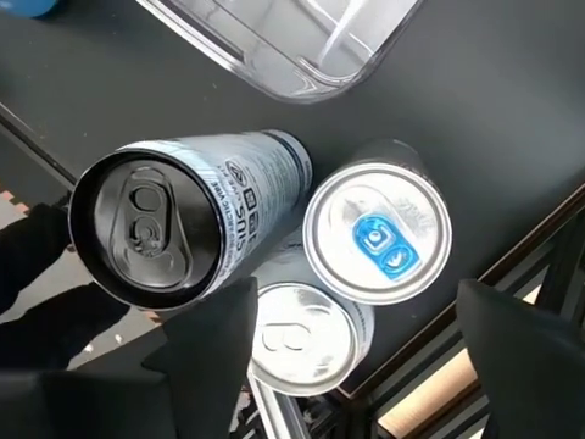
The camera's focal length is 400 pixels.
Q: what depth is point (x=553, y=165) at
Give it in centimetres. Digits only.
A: 24
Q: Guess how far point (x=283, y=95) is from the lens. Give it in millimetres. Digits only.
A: 271
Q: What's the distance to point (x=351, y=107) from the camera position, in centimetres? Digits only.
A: 26
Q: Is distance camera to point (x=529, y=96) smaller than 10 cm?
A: no
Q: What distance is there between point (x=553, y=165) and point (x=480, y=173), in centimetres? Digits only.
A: 4
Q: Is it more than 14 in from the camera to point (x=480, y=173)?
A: no
